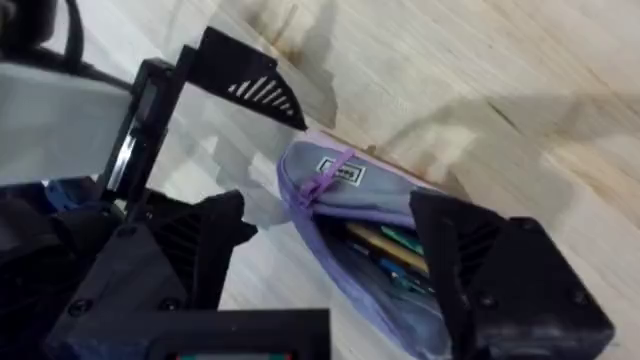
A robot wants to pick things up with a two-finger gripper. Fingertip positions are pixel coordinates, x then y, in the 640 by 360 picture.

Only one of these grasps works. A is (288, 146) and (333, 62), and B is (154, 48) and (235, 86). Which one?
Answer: B

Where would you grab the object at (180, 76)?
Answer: [[192, 118], [229, 2]]

